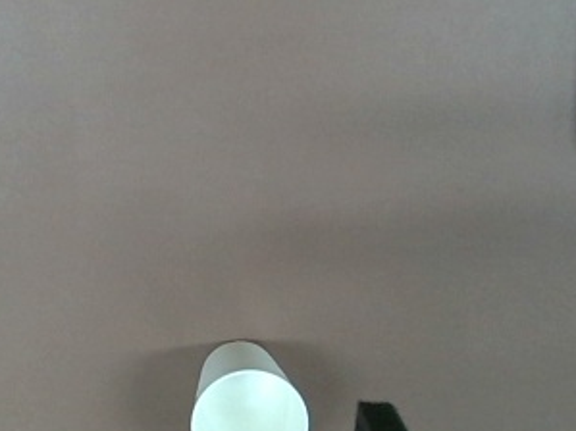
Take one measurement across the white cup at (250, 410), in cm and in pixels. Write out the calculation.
Real span ~ 7.4 cm
Opposite edges: (193, 410), (307, 410)
Apparent span = 307 - 193 = 114 px
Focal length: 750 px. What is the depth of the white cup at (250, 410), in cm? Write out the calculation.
Distance = focal length * real span / apparent span = 750 * 7.4 / 114 = 48.7 cm
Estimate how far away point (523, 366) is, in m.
0.571
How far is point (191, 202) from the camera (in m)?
0.556
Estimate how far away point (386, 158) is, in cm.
55.2
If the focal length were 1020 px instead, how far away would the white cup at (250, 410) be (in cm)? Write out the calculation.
Distance = focal length * real span / apparent span = 1020 * 7.4 / 114 = 66.2 cm
